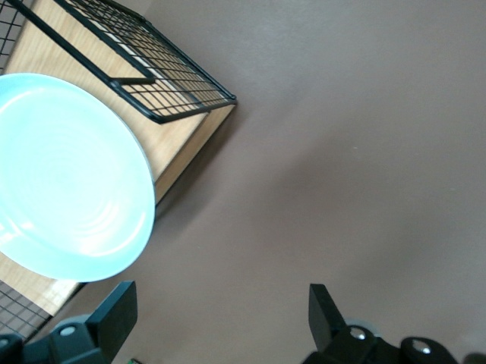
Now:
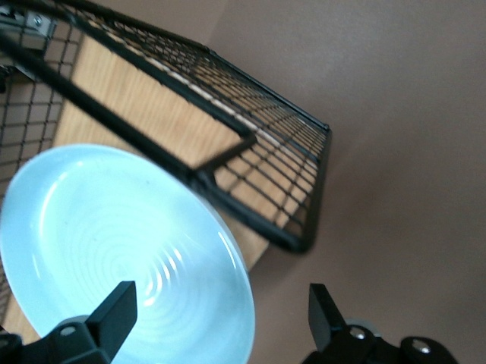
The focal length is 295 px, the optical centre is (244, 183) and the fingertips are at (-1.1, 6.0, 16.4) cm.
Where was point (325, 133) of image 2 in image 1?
[229, 100]
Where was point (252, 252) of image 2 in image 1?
[158, 165]
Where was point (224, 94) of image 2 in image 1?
[145, 54]
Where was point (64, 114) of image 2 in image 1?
[17, 50]
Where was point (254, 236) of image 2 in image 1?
[161, 154]
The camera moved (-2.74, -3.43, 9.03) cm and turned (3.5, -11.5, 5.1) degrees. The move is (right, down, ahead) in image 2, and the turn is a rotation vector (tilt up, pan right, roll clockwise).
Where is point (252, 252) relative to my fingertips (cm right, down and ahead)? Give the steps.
In image 1: (158, 165)
Lens distortion: small
With the camera's turn undone = (158, 165) rotated by (-3.5, 11.5, -5.1) degrees = (219, 188)
Disparity in y = 188 - 252 = -64 px
Pixels from centre = 188 - 183 = 5 px
Depth = (focal length * move down - pixels from centre * move ahead) / disparity = (295 * (-3.43) - 5 * 9.03) / (-64) = (-1011.85 - 45.15) / (-64) = -1057 / (-64) = 16.5 cm
Right of the camera = (x - centre x) * depth / focal length = (252 - 244) * 16.5 / 295 = 0.4 cm
Down from the camera = (y - centre y) * depth / focal length = (252 - 183) * 16.5 / 295 = 3.9 cm
Offset = (right, down, depth) - fingertips = (0.4, 3.9, 16.5) - (-1.1, 6.0, 16.4) = (1.5, -2.1, 0.1) cm
Between the fingers? no
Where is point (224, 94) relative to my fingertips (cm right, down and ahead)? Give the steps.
In image 1: (145, 54)
Lens distortion: small, but the parallax is too slight for a reliable depth
Estimated depth ≈ 16.5 cm
Right of the camera = (x - centre x) * depth / focal length = (224 - 244) * 16.5 / 295 = -1.1 cm
Down from the camera = (y - centre y) * depth / focal length = (94 - 183) * 16.5 / 295 = -5.0 cm
Offset = (right, down, depth) - fingertips = (-1.1, -5.0, 16.5) - (-1.1, 6.0, 16.4) = (0.0, -11.0, 0.1) cm
Between the fingers? no
